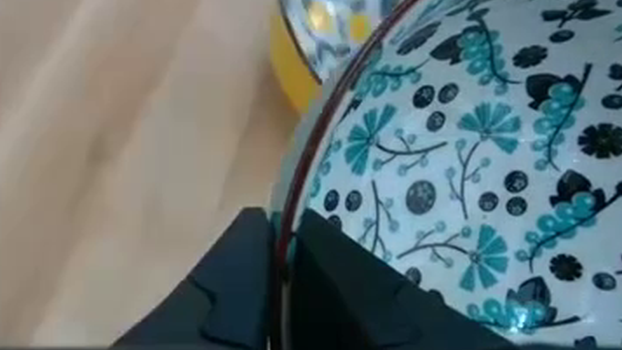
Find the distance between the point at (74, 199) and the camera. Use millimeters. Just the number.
199

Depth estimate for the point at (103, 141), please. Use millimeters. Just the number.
213

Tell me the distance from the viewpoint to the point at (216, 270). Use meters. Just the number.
0.078

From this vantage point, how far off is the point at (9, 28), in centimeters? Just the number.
20.9

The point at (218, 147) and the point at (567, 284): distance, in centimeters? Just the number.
13.8

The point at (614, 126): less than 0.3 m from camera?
Yes.

